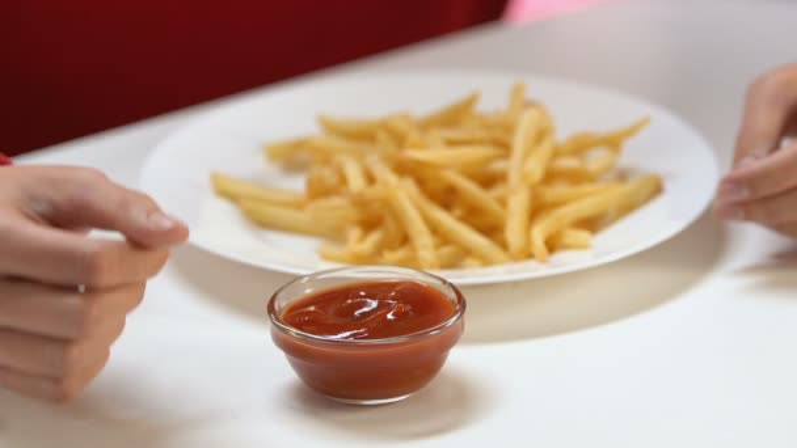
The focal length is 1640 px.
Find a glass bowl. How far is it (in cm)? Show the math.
Pixel: (365, 355)
Opposite edges: (273, 337), (454, 345)
Apparent span = √((454 − 273)² + (345 − 337)²) = 181 px
Real span ≈ 6.4 cm
Depth = focal length × real span / apparent span = 1640 × 6.4 / 181 = 58.0 cm
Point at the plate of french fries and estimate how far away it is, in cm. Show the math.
Pixel: (434, 174)
Opposite edges: (143, 178), (717, 174)
Apparent span = √((717 − 143)² + (178 − 174)²) = 574 px
Real span ≈ 25.3 cm
Depth = focal length × real span / apparent span = 1640 × 25.3 / 574 = 72.3 cm
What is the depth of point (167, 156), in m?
0.77
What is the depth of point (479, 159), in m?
0.70
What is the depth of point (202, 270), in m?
0.70
